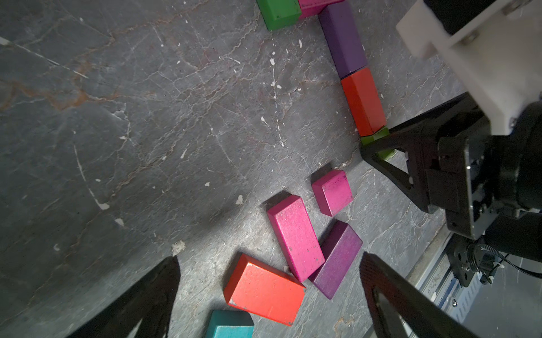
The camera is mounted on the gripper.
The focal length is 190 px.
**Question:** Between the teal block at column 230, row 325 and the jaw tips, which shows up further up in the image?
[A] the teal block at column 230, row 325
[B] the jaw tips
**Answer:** B

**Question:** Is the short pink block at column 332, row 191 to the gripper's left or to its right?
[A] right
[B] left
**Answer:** A

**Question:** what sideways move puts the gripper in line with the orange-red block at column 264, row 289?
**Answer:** left 0.5 cm

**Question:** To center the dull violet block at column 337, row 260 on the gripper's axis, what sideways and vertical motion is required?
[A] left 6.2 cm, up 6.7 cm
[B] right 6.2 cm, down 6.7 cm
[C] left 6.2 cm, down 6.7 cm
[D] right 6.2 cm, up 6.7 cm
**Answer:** B

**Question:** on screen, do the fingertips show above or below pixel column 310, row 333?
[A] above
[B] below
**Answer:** A

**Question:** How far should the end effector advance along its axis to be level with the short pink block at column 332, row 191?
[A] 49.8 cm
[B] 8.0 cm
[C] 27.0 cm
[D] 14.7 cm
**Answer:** B

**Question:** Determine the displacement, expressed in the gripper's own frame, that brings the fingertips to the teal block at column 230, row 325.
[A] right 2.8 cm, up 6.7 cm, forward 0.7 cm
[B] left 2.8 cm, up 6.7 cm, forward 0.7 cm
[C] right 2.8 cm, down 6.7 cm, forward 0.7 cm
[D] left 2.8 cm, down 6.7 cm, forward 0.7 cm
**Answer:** D

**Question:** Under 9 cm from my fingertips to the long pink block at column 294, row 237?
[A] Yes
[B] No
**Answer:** A

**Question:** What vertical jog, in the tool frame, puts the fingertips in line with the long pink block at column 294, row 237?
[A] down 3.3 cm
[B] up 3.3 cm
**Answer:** A

